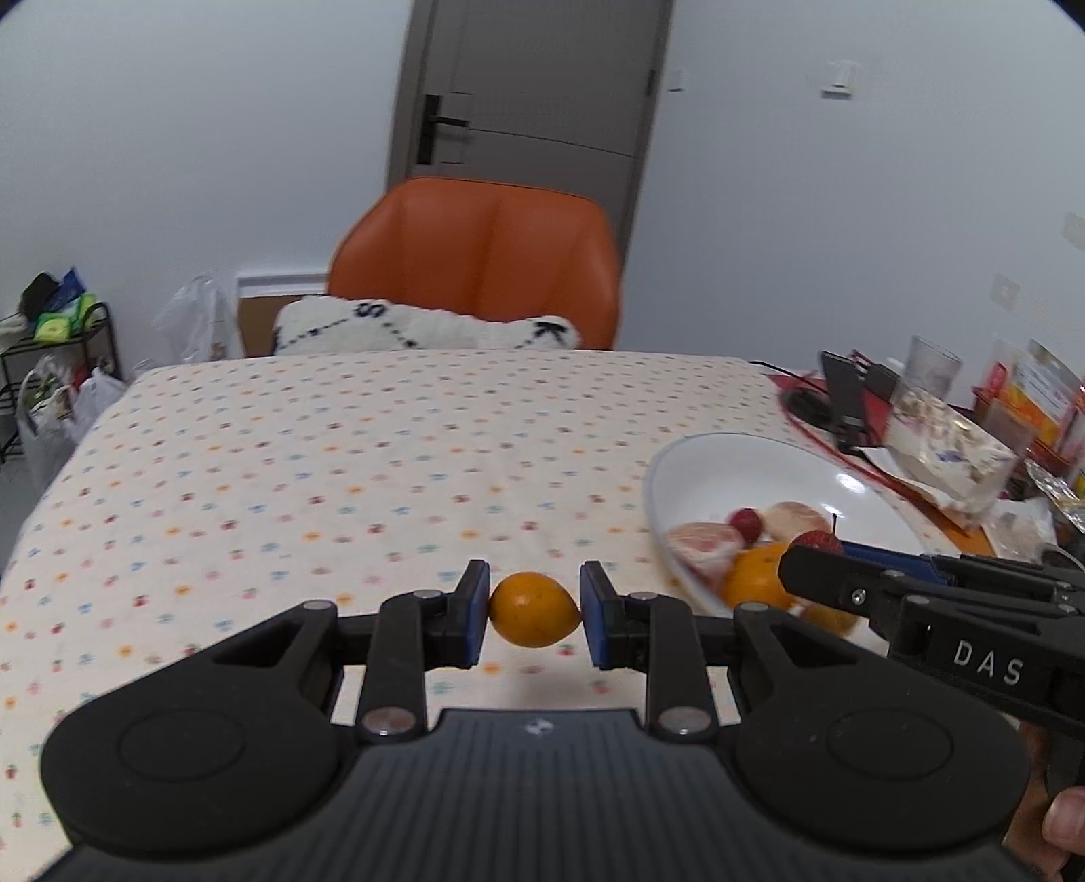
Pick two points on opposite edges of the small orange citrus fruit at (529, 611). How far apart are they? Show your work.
Physical size ≈ 2.3 cm
Endpoints: (501, 635), (561, 586)
Size in pixels = √((561 - 501)² + (635 - 586)²) = 77 px
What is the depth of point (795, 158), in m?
0.98
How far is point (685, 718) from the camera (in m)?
0.06
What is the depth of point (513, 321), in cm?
74.2
